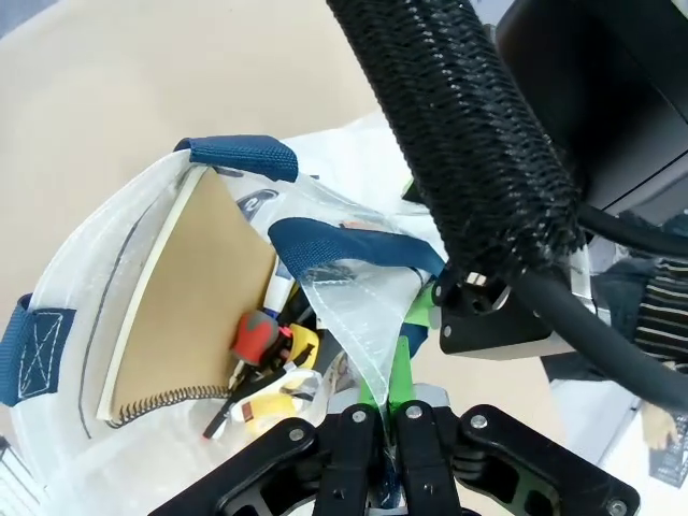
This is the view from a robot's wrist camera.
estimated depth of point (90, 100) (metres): 0.315
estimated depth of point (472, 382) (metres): 0.438
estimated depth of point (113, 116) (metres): 0.324
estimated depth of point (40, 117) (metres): 0.293
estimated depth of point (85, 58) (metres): 0.313
